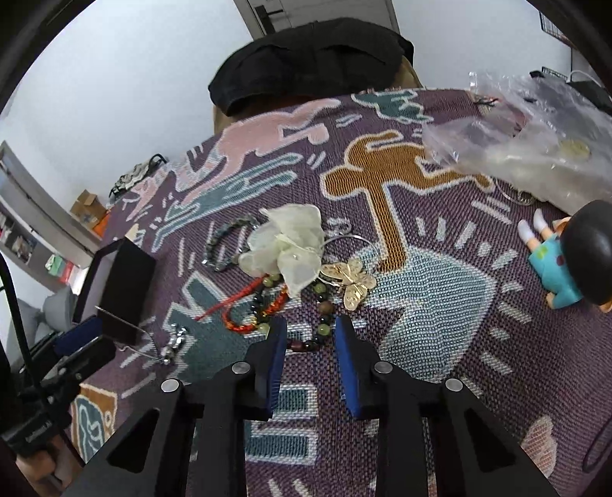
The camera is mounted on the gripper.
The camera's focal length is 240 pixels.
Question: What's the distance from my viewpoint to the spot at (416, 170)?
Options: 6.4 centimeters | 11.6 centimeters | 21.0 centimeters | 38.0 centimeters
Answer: 21.0 centimeters

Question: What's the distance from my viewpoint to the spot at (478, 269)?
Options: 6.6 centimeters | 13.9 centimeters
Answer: 13.9 centimeters

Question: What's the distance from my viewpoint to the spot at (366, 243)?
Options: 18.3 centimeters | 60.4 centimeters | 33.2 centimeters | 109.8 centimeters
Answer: 18.3 centimeters

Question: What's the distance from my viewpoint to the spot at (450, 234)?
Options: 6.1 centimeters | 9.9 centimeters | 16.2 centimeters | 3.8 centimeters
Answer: 16.2 centimeters

